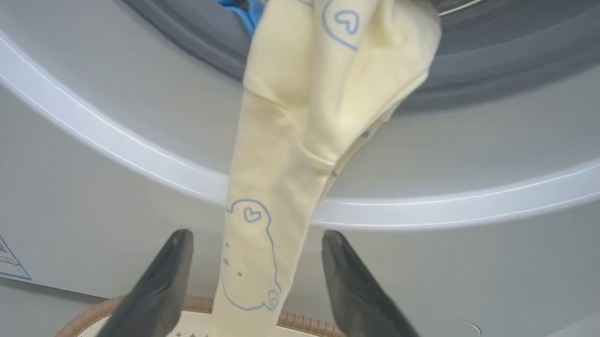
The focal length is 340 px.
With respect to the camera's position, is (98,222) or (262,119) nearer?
(262,119)

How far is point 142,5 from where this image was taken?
14.7cm

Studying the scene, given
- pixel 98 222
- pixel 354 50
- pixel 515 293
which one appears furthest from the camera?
pixel 515 293

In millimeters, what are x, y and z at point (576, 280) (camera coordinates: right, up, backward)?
(230, -93, -294)

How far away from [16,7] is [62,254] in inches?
8.23

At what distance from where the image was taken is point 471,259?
0.269 meters

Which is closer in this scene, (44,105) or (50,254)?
(44,105)

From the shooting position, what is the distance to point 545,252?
264mm

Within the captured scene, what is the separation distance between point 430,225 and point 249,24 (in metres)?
0.172

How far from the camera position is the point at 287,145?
157 millimetres

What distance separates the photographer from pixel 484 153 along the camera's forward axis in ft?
0.730

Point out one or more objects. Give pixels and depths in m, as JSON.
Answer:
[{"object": "washer", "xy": [93, 178], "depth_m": 0.194}, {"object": "clothes", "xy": [291, 157], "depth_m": 0.155}]

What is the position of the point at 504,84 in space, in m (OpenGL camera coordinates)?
(0.106, 0.043, -0.189)

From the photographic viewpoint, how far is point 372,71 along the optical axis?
6.23 inches

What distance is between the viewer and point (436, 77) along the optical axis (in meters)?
0.185

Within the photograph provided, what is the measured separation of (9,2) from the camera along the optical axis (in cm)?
13.8

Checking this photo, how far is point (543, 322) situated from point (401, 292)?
6.75 inches

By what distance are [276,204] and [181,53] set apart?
89 mm
